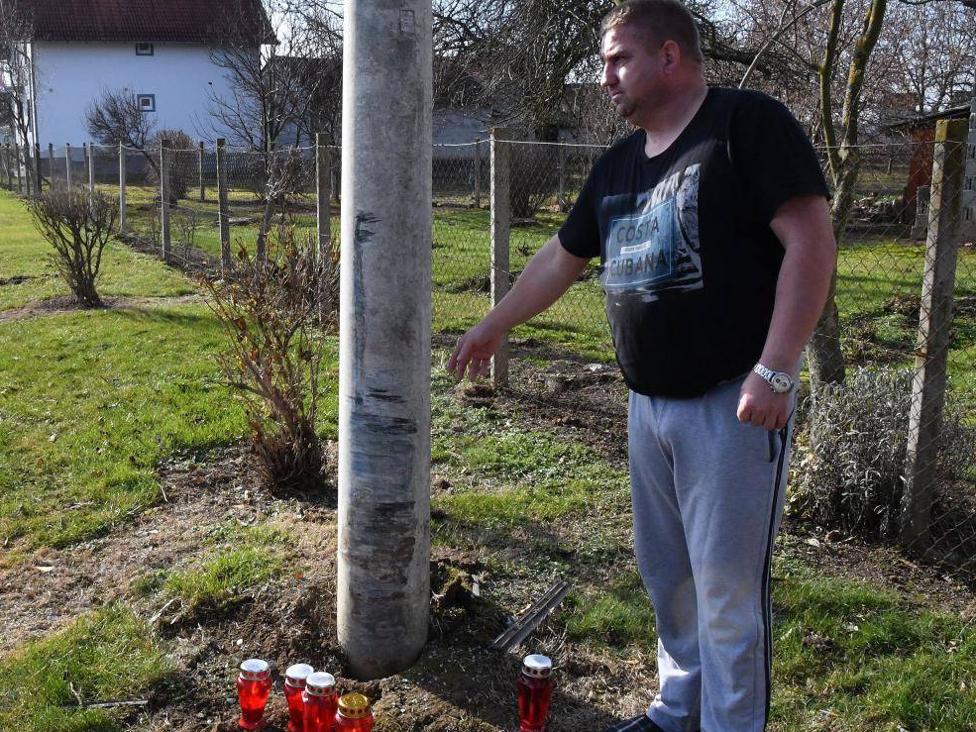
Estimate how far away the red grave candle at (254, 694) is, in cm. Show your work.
Edges: (254, 658), (254, 729)
Physical size: about 21.1 cm
Size in pixels = 729 - 658 = 71 px
Focal length: about 1050 px
Depth = focal length * physical size / size in pixels = 1050 * 21.1 / 71 = 312.0 cm
